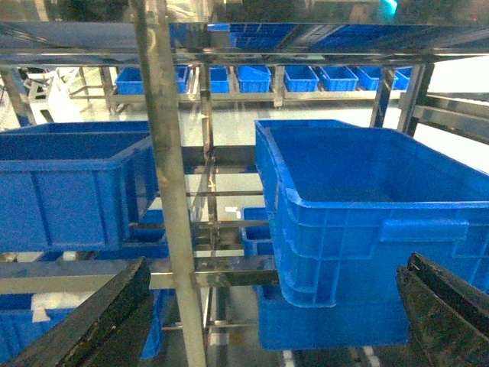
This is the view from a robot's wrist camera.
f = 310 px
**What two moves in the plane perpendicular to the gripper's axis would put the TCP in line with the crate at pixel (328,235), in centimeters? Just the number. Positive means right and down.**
[8.7, 16.8]

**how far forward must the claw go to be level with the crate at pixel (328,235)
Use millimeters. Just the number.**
223

